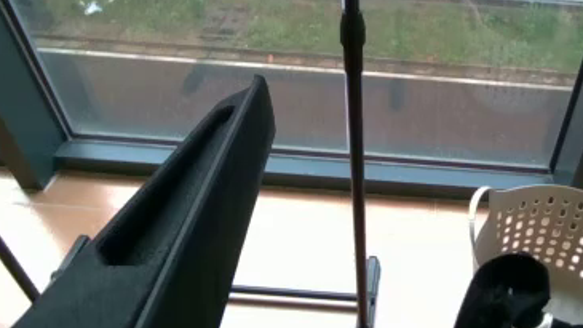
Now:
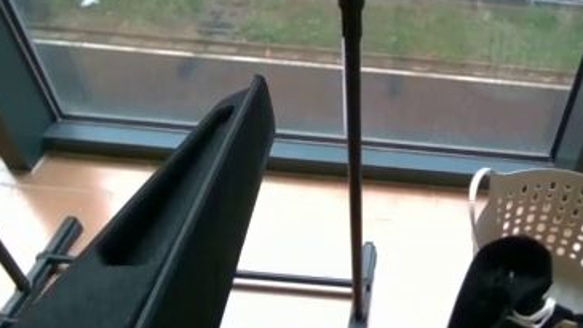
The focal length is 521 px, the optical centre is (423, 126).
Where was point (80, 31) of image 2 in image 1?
[84, 39]
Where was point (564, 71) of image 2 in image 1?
[566, 72]
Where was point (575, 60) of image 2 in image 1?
[576, 61]
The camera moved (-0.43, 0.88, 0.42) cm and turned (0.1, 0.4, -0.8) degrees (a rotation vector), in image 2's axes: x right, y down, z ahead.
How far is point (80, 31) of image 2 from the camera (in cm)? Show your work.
Match in image 1: (84, 39)
Lens distortion: small
Corrected for the turn = (84, 39) rotated by (-0.1, -0.4, 0.8) degrees = (80, 35)
Shift in y = 35 - 31 = 4 px, too small to triangulate
Estimated depth: about 131.3 cm
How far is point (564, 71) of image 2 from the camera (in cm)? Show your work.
Match in image 1: (566, 72)
Lens distortion: small
Corrected for the turn = (566, 72) rotated by (-0.1, -0.4, 0.8) degrees = (563, 75)
Shift in y = 75 - 71 = 4 px, too small to triangulate
Estimated depth: about 137.4 cm
